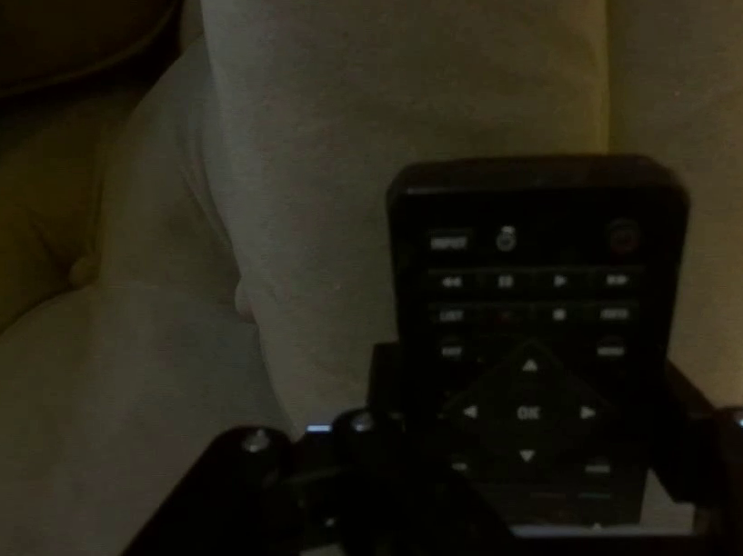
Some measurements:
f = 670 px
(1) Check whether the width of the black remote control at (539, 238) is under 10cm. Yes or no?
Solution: Yes.
